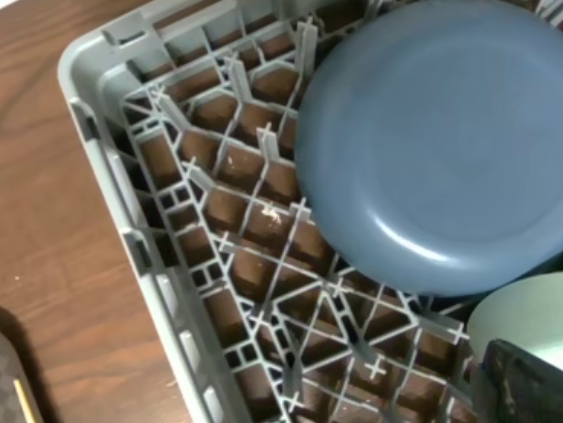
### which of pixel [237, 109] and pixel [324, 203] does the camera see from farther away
pixel [237, 109]

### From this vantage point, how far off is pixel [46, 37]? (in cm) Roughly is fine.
43

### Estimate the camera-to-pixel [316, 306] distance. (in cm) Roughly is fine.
38

